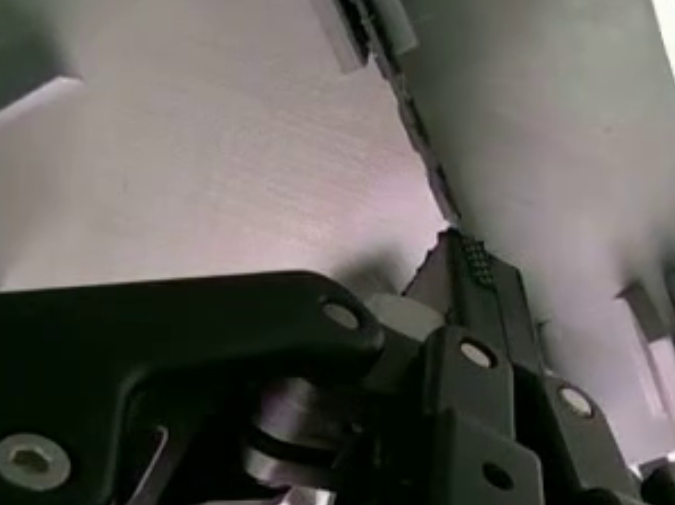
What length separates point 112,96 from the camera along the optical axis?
198 mm

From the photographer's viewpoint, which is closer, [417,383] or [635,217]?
[417,383]

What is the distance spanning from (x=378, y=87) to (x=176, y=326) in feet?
0.338

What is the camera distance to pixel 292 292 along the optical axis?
0.119 metres

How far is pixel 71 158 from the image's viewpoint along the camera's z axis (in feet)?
0.669

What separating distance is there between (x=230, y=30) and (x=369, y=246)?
0.055 m

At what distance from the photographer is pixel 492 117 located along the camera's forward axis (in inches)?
7.60

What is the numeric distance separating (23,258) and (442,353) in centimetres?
12.9

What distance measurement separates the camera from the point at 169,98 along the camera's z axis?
0.197m

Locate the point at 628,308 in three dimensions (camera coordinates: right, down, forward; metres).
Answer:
(0.067, 0.013, 0.204)

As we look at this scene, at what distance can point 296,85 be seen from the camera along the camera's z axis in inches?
7.62

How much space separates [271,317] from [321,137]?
92 millimetres

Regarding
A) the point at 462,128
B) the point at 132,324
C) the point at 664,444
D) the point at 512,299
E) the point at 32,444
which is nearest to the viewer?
the point at 32,444

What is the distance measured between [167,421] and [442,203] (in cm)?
10.0

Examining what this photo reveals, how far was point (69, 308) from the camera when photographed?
97 mm

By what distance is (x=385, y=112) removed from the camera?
7.64 inches

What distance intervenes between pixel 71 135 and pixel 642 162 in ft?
0.404

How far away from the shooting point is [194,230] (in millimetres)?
208

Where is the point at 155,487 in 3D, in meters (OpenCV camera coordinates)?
(-0.021, 0.027, 0.104)

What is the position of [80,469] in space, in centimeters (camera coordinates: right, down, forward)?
(-2.2, 1.9, 7.8)

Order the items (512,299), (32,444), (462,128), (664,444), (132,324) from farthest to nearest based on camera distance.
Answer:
(664,444)
(462,128)
(512,299)
(132,324)
(32,444)

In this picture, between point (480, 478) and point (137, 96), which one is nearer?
point (480, 478)

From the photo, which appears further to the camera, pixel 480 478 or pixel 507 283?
pixel 507 283
